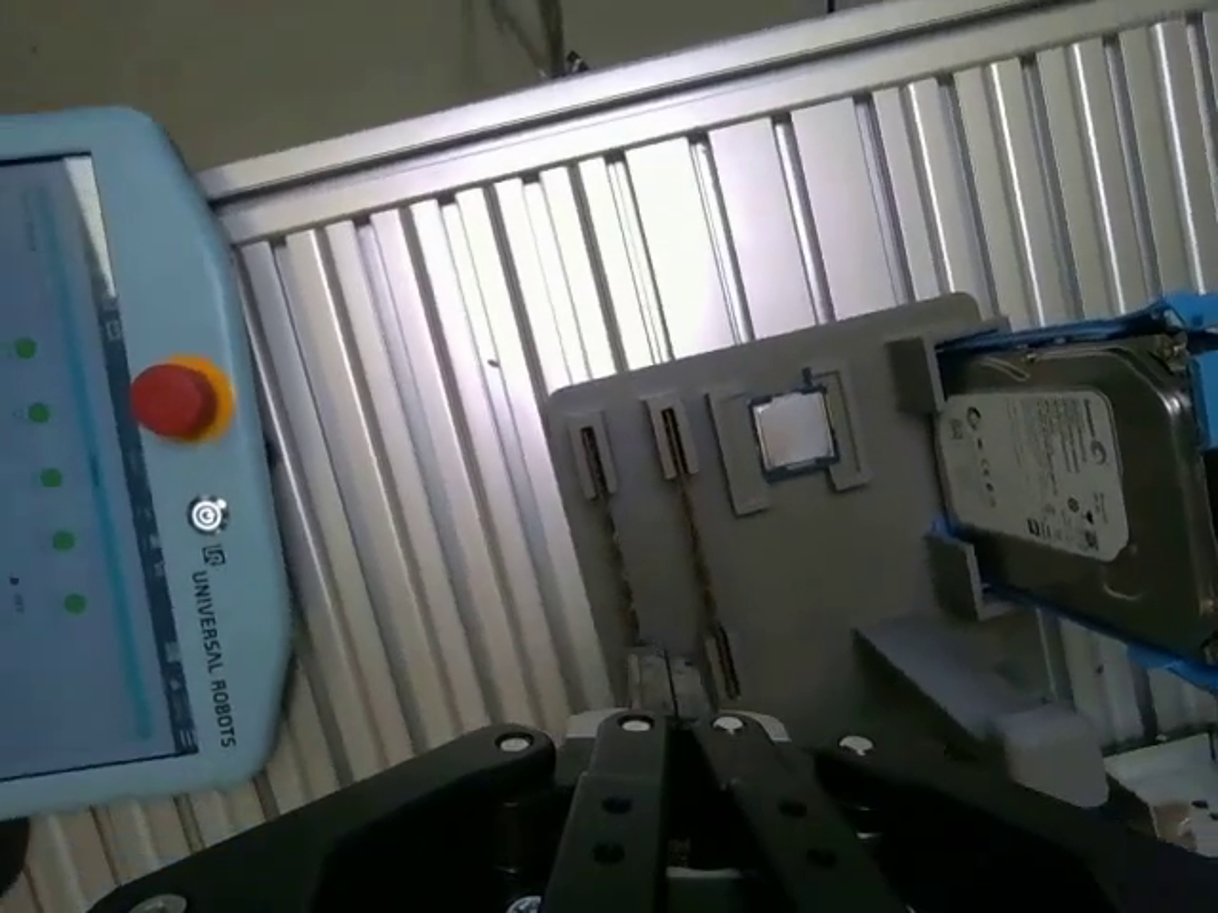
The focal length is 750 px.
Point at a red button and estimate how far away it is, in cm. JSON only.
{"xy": [176, 400], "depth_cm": 29.6}
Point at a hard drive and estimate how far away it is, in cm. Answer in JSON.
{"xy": [1076, 457], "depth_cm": 25.2}
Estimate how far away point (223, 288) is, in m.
0.315
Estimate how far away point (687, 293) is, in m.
0.350
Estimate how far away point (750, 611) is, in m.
0.358
